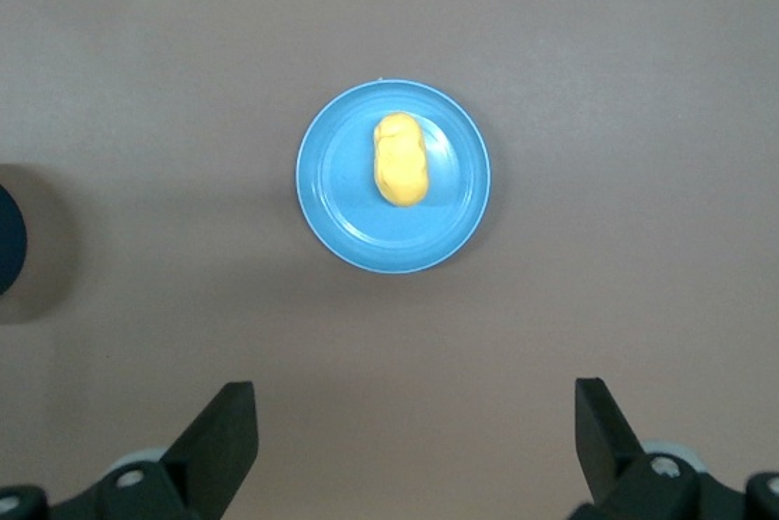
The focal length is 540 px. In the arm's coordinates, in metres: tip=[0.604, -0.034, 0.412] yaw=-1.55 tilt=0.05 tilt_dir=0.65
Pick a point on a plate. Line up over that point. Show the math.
Plate: pixel (457, 212)
Going straight down, the gripper lands at: (448, 217)
Offset right in the picture: about 0.009 m
Offset up in the picture: about 0.006 m
Picture right, in the arm's axes = (cos(yaw), sin(yaw)) = (cos(-1.55), sin(-1.55)) = (0.021, -1.000)
Picture up, in the arm's axes = (-sin(yaw), cos(yaw)) = (1.000, 0.021)
Move = offset right * picture right + offset up * picture up = 0.009 * (0.021, -1.000) + 0.006 * (1.000, 0.021) = (0.006, -0.009) m
Goal = tip + move = (0.604, -0.034) + (0.006, -0.009) = (0.610, -0.043) m
Distance to move = sqrt(0.006^2 + (-0.009)^2) = 0.011 m
Lined up to begin with (within 0.02 m)? 0.011 < 0.02, so yes
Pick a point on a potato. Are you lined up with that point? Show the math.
Potato: pixel (402, 160)
Going straight down, the gripper lands at: (448, 217)
Offset right in the picture: about -0.043 m
Offset up in the picture: about 0.062 m
Picture right, in the arm's axes = (cos(yaw), sin(yaw)) = (cos(-1.55), sin(-1.55)) = (0.021, -1.000)
Picture up, in the arm's axes = (-sin(yaw), cos(yaw)) = (1.000, 0.021)
Move = offset right * picture right + offset up * picture up = -0.043 * (0.021, -1.000) + 0.062 * (1.000, 0.021) = (0.061, 0.044) m
Goal = tip + move = (0.604, -0.034) + (0.061, 0.044) = (0.665, 0.010) m
Distance to move = sqrt(0.061^2 + 0.044^2) = 0.075 m
Lined up (within 0.02 m)? 0.075 >= 0.02, so no
